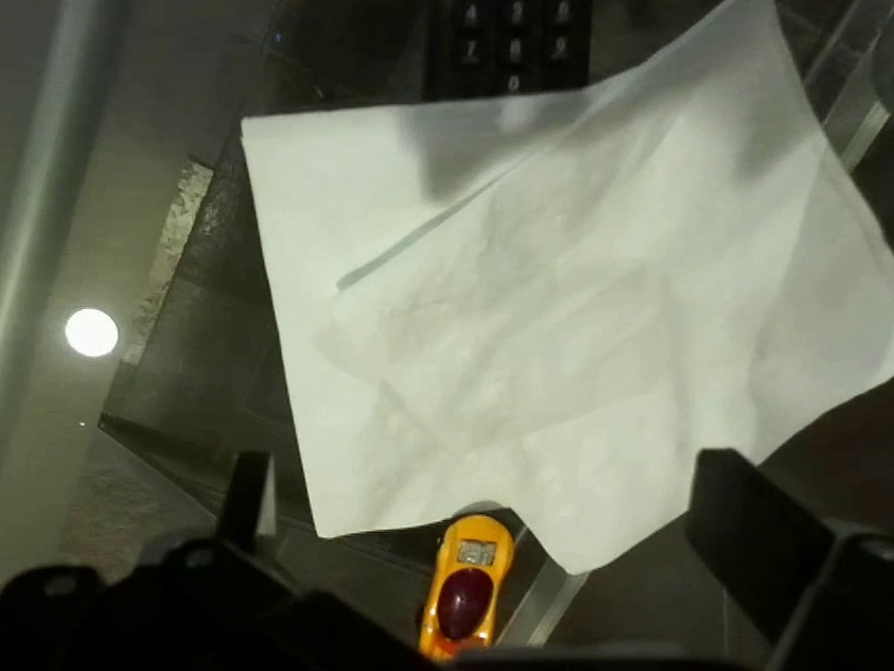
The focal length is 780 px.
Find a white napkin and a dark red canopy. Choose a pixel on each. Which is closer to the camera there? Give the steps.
White napkin: pixel (558, 328), depth ≈ 27.7 cm
Dark red canopy: pixel (466, 603), depth ≈ 31.9 cm
Comparison: 27.7 < 31.9
Answer: white napkin
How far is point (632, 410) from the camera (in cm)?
29.7
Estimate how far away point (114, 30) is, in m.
0.253
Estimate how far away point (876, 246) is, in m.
0.276
